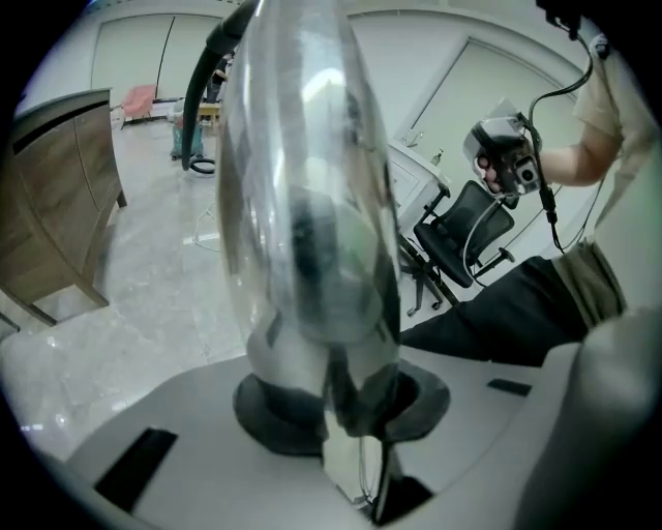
Q1. The spot at x=410, y=151 — depth?
1: 0.926 metres
2: 0.434 metres
A1. 1

Q2. What is the depth value of the spot at x=421, y=188?
1: 1.765 metres
2: 0.969 metres
3: 3.214 metres
A2. 2

Q3. i need the depth for the spot at x=204, y=326
1: 0.118 metres
2: 0.239 metres
3: 0.987 metres
4: 0.486 metres
A3. 4

Q4. Compare the spot at x=421, y=193 with the spot at x=197, y=243: which one is closer to the camera?
1: the spot at x=421, y=193
2: the spot at x=197, y=243
A4. 2

Q5. From the camera, how far is the spot at x=219, y=296?
1: 0.586 metres
2: 0.205 metres
3: 0.347 metres
4: 0.991 metres
A5. 1

Q6. Estimate depth: the spot at x=219, y=284.
1: 0.617 metres
2: 0.127 metres
3: 0.364 metres
4: 0.215 metres
A6. 1

Q7. How distant is the spot at x=204, y=326 from the spot at x=421, y=188?
1: 3.163 metres
2: 6.870 metres
3: 0.670 metres
4: 1.456 metres
A7. 4

